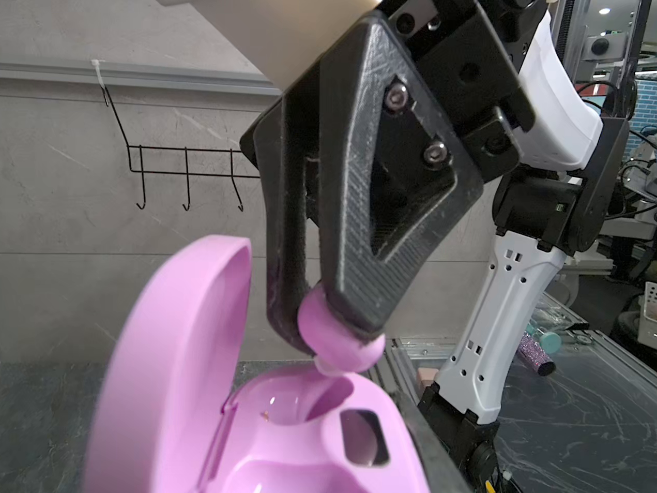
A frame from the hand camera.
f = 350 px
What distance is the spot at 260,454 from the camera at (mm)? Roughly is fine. 69
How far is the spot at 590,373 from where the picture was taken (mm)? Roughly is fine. 725
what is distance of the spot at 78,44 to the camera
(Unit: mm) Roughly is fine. 509
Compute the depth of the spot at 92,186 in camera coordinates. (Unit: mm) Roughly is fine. 582
